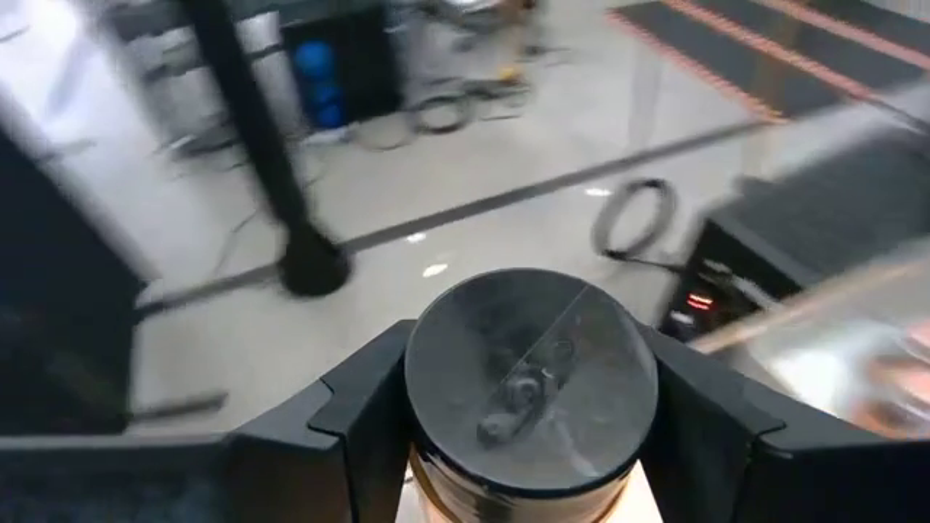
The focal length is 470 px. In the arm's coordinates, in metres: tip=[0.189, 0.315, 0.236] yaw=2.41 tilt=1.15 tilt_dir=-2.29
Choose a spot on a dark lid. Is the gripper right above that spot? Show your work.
Dark lid: pixel (531, 381)
Spot straight below the gripper: (512, 348)
Offset right in the image ≈ 0.001 m
Offset up in the image ≈ -0.022 m
Image right, in the arm's axes = (cos(yaw), sin(yaw)) = (cos(2.41), sin(2.41)) = (-0.744, 0.668)
Image up, in the arm's axes = (-sin(yaw), cos(yaw)) = (-0.668, -0.744)
Move = offset right * image right + offset up * image up = 0.001 * (-0.744, 0.668) + (-0.022) * (-0.668, -0.744) = (0.014, 0.017) m
Target = tip + move = (0.189, 0.315) + (0.014, 0.017) = (0.203, 0.332) m
Length of the move = sqrt(0.014^2 + 0.017^2) = 0.022 m
Lined up (within 0.02 m)? 0.022 >= 0.02, so no
